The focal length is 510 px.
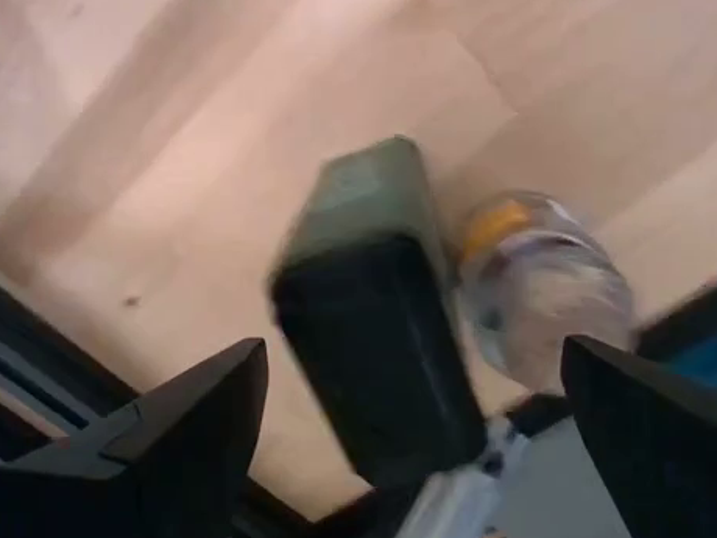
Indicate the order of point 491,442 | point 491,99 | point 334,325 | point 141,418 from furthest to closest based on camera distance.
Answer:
point 491,442, point 491,99, point 334,325, point 141,418

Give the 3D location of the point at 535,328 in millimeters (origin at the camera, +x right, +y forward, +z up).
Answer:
(41, 117, -14)

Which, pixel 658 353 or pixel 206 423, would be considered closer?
pixel 206 423

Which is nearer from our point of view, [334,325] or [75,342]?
[334,325]

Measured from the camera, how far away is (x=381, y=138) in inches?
6.20

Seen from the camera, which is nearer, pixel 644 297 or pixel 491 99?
pixel 491 99

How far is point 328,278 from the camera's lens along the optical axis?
0.088 metres

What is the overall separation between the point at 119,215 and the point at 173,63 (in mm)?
57

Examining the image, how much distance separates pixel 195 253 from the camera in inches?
7.14

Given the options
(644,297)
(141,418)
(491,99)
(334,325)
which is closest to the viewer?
(141,418)

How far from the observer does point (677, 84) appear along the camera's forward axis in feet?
0.472

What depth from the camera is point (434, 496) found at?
192 mm

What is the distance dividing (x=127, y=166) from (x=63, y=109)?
25mm

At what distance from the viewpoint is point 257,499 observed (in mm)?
229

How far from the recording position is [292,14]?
0.472 feet

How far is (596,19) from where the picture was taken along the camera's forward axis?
0.138 metres

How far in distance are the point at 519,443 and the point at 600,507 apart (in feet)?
0.177

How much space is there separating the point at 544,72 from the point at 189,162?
11.4cm

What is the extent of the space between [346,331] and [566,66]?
0.350ft

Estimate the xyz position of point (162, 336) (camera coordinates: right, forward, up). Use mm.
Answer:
(-77, 199, -26)

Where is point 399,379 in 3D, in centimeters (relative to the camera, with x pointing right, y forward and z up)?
(0.8, 9.5, -2.1)

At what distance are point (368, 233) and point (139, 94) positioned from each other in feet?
0.359

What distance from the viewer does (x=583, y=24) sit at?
139 millimetres
